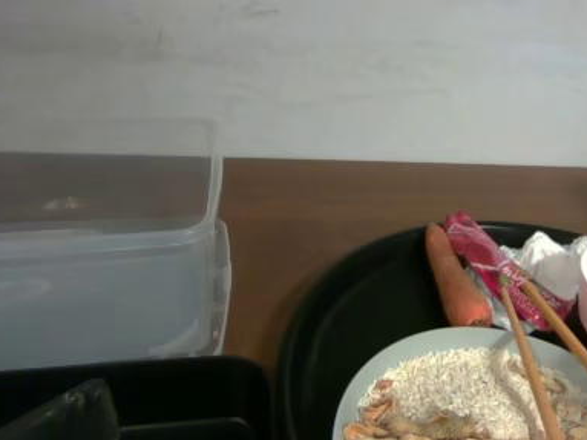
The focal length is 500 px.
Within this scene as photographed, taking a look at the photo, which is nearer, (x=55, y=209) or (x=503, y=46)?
(x=55, y=209)

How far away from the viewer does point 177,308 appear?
0.302m

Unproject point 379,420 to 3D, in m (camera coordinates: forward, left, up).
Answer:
(0.272, -0.048, -0.112)

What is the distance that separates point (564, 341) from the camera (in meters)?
0.300

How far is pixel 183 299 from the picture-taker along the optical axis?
0.299 m

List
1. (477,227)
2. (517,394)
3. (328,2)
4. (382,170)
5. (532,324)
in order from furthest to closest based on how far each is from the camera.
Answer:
(382,170)
(328,2)
(477,227)
(532,324)
(517,394)

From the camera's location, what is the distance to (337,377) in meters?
0.313

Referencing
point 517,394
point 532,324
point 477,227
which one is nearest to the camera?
point 517,394

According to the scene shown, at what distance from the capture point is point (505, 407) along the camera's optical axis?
274 millimetres

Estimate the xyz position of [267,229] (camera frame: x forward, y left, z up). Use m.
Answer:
(0.481, 0.023, -0.009)

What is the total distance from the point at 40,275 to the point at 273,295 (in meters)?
0.168

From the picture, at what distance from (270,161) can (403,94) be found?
17.9cm

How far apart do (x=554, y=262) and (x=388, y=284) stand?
0.144 m

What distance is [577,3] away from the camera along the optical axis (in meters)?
0.521

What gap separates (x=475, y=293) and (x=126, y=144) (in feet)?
1.483

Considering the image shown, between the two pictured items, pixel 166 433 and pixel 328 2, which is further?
pixel 328 2

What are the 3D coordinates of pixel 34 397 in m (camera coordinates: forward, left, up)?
(0.280, 0.135, -0.094)

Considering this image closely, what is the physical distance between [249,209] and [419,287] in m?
0.199

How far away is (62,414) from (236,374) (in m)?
0.199

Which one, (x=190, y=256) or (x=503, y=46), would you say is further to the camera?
(x=503, y=46)

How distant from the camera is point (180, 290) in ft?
0.967

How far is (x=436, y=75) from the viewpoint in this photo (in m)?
0.568

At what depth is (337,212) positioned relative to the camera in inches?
19.95
